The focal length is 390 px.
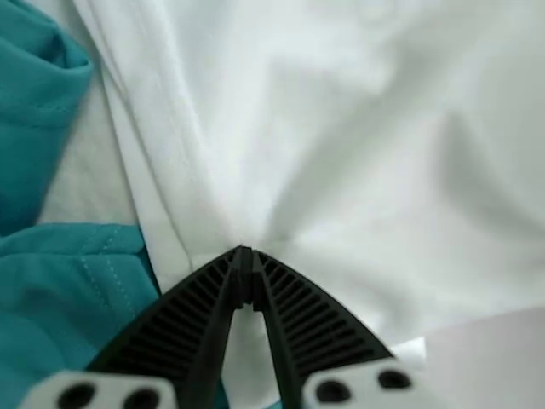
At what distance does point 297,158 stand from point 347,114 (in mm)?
24

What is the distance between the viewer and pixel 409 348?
15.8cm

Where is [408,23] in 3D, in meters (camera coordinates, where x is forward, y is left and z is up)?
(0.126, -0.047, 0.057)

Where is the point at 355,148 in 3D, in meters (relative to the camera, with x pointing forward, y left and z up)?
(0.147, -0.035, 0.019)

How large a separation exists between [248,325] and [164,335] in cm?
5.8

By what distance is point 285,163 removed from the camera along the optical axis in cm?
14.6

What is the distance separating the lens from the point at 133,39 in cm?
13.1

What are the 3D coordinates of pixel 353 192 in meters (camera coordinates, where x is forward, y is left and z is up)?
(0.151, -0.035, 0.003)

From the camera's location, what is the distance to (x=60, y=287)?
0.136 metres

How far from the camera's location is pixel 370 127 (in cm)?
14.6

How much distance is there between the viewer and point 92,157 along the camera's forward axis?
14.0 cm

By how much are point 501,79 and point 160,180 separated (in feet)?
0.400

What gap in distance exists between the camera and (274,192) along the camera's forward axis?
147 mm

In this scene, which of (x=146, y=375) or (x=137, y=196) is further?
(x=137, y=196)

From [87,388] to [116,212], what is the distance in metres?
0.074

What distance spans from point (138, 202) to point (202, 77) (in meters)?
0.051

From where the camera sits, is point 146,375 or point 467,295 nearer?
point 146,375

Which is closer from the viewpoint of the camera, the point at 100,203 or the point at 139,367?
the point at 139,367

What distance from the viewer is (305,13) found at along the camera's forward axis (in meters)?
0.126

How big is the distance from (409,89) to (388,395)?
3.84 inches

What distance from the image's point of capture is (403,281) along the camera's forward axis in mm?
155
